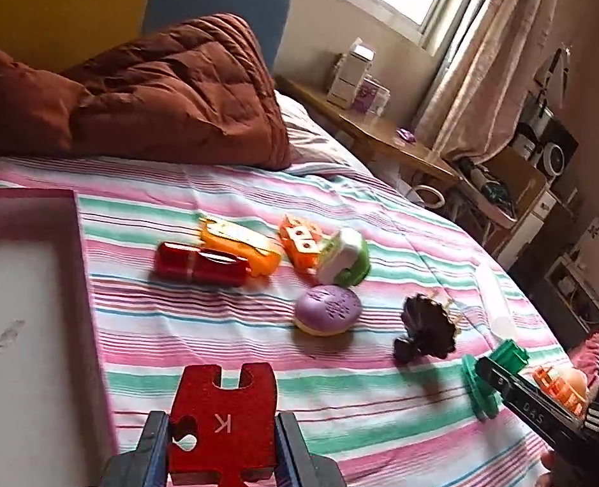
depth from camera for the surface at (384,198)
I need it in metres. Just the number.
0.665

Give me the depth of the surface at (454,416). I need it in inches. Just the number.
11.8

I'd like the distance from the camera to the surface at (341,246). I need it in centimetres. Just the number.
34.0

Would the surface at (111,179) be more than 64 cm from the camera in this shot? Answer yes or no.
No

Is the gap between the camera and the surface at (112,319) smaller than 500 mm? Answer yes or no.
Yes

